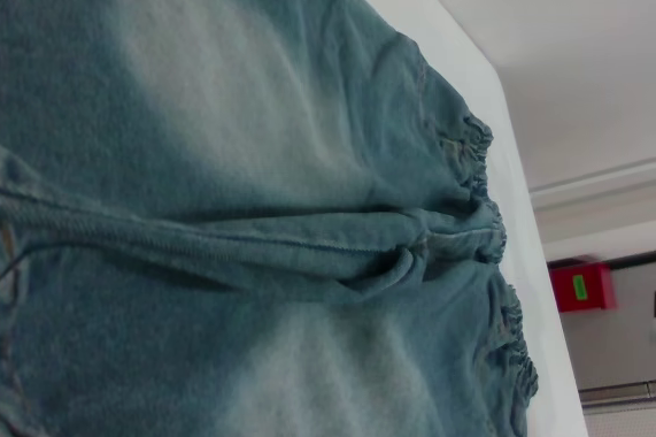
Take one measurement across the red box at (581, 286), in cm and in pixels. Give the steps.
Actual size ≈ 15.2 cm
Edges: (578, 265), (586, 309)
Size in pixels = √((586 − 578)² + (309 − 265)²) = 45 px
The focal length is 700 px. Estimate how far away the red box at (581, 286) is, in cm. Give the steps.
Depth = focal length × actual size / size in pixels = 700 × 15.2 / 45 = 236.4 cm
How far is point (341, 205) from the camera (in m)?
0.34
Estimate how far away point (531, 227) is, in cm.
80.2
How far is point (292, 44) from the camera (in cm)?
34.9
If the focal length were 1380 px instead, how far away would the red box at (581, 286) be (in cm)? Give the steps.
Depth = focal length × actual size / size in pixels = 1380 × 15.2 / 45 = 466.1 cm
